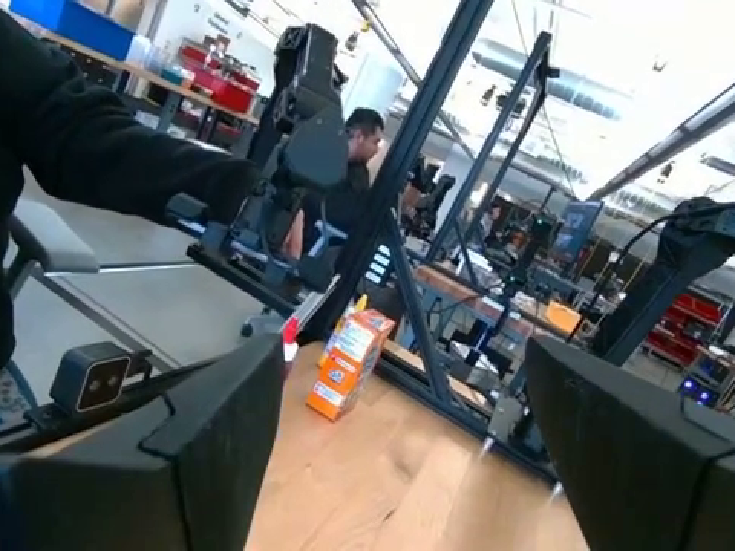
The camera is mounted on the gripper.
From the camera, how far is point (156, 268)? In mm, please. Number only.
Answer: 3073
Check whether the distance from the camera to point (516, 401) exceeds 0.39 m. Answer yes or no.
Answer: yes
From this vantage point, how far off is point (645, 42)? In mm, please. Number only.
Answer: 3756
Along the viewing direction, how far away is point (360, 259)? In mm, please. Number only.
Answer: 777
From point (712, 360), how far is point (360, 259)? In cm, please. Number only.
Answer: 524.5
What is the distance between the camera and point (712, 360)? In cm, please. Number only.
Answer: 475.7
